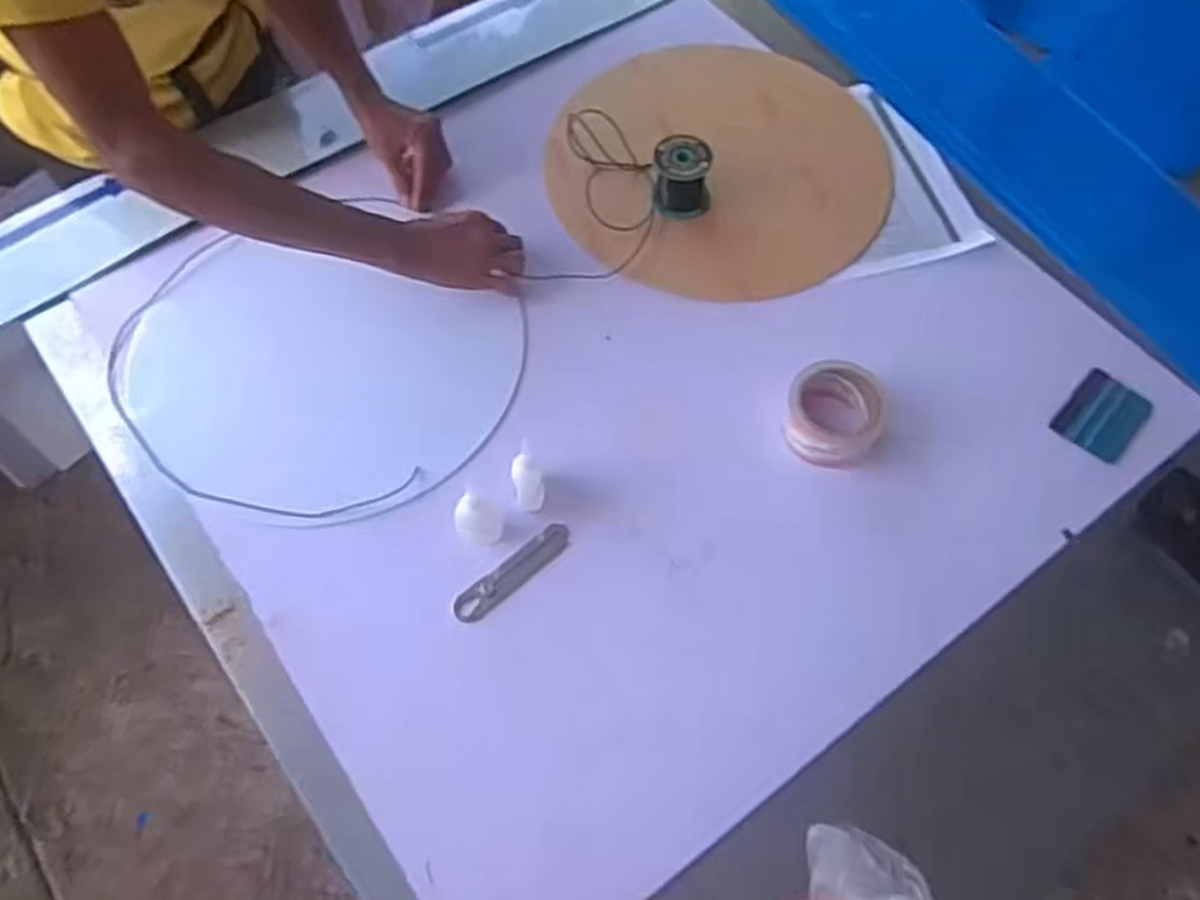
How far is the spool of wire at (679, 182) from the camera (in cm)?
102.8
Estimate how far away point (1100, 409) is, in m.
0.93
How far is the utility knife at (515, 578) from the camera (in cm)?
84.7
